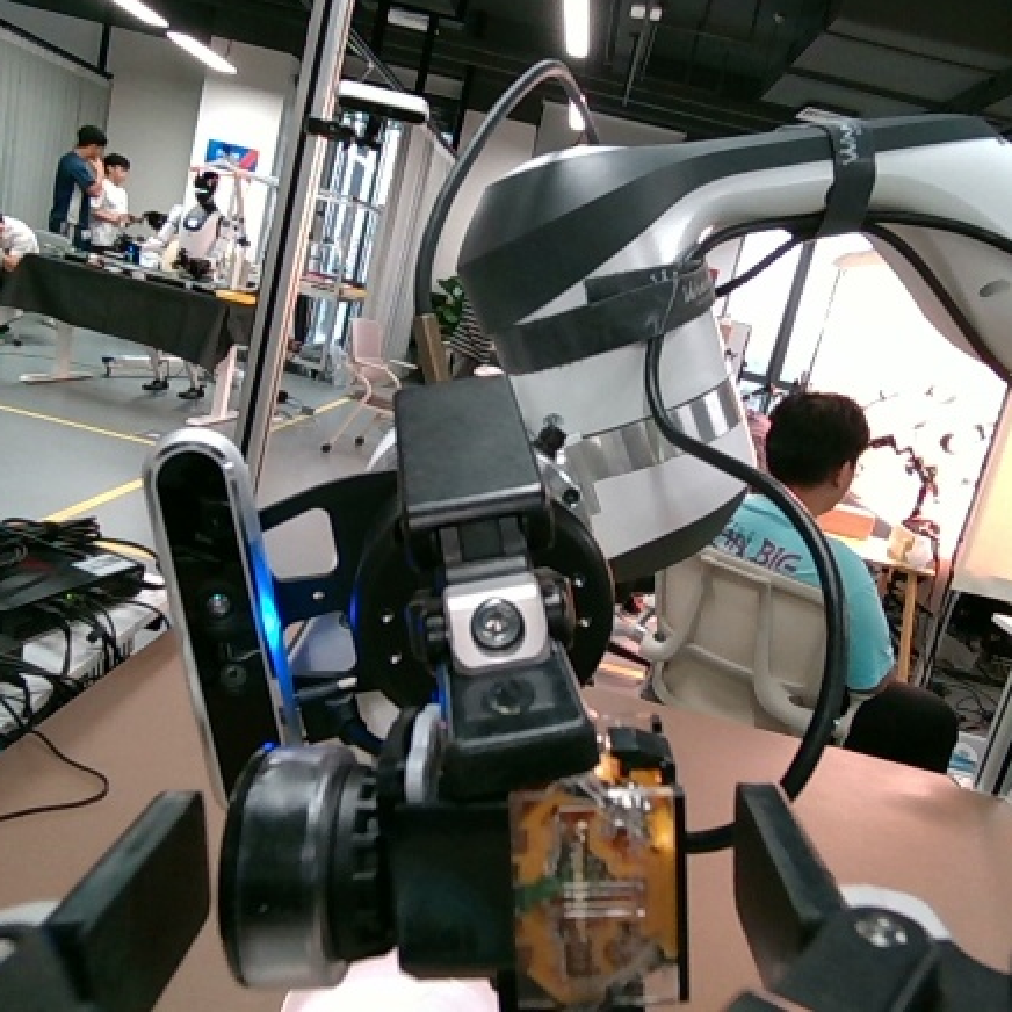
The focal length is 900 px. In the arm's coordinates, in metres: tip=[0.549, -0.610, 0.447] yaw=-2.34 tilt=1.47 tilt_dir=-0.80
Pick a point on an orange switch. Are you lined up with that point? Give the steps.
Orange switch: pixel (593, 885)
Going straight down, the gripper lands at: (475, 805)
Offset right in the image ≈ 0.022 m
Offset up in the image ≈ -0.010 m
Image right, in the arm's axes = (cos(yaw), sin(yaw)) = (cos(-2.34), sin(-2.34)) = (-0.696, -0.718)
Image up, in the arm's axes = (-sin(yaw), cos(yaw)) = (0.718, -0.696)
Move = offset right × image right + offset up × image up = 0.022 × (-0.696, -0.718) + (-0.010) × (0.718, -0.696) = (-0.022, -0.009) m
New position = tip + move = (0.549, -0.610) + (-0.022, -0.009) = (0.527, -0.619) m
Length of the move = √((-0.022)² + (-0.009)²) = 0.024 m
Lined up (within 0.02 m)? 0.024 ≥ 0.02, so no
